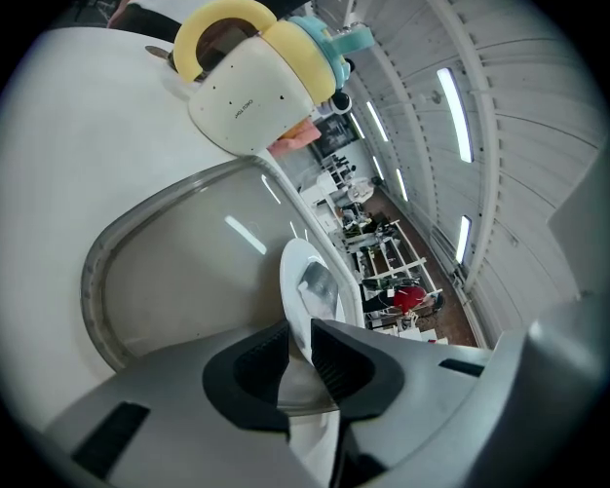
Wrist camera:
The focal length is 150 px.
| sensor-to-surface at 417,268 distance | 345cm |
| the surface at 259,199 range from camera | 21cm |
| closest between the surface at 219,292 and the surface at 395,138 | the surface at 219,292 |
| the surface at 386,130 z distance from camera | 384cm |
| farther object (the surface at 424,338 | the surface at 211,125) | the surface at 424,338 |
| distance from the surface at 395,138 to the surface at 424,338 | 549cm |
